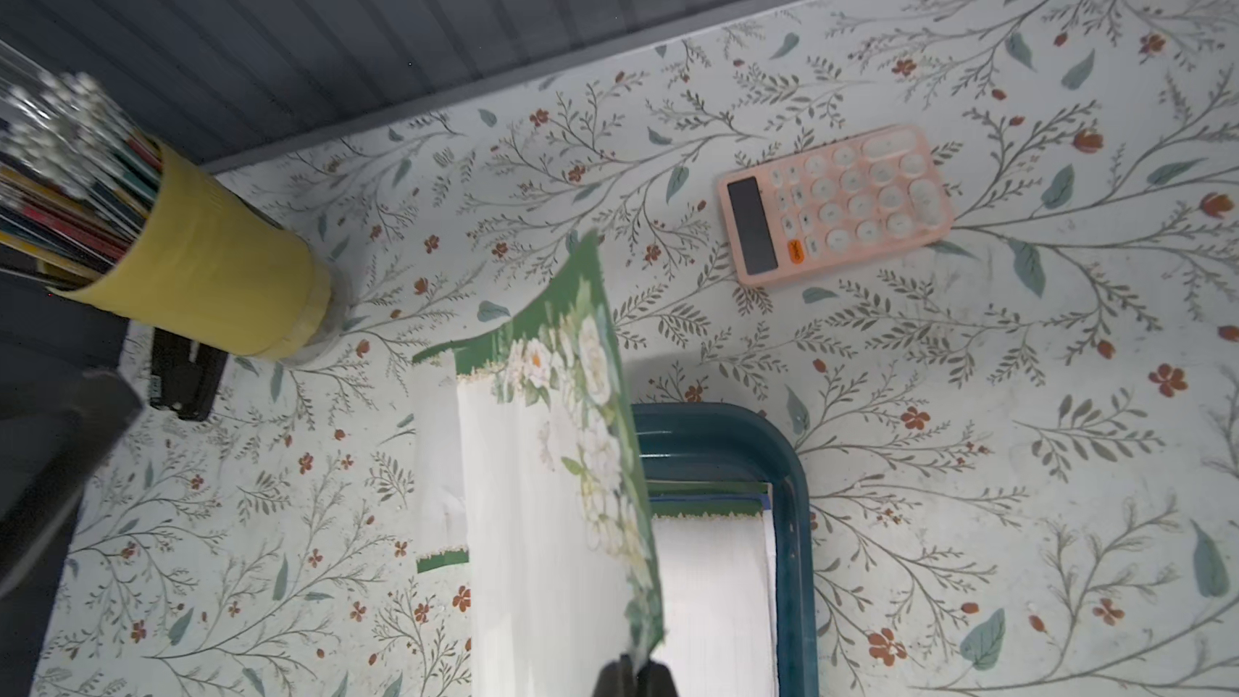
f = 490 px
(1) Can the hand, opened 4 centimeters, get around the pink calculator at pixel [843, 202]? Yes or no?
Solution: no
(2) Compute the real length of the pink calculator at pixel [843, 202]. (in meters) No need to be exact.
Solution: ~0.14 meters
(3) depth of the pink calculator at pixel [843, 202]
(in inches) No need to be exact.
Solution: ~13 inches
